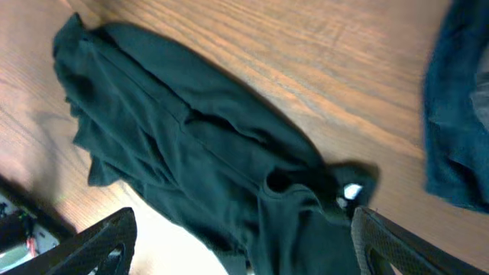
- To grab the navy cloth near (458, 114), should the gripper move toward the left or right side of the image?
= right
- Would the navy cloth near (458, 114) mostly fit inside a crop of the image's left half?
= no
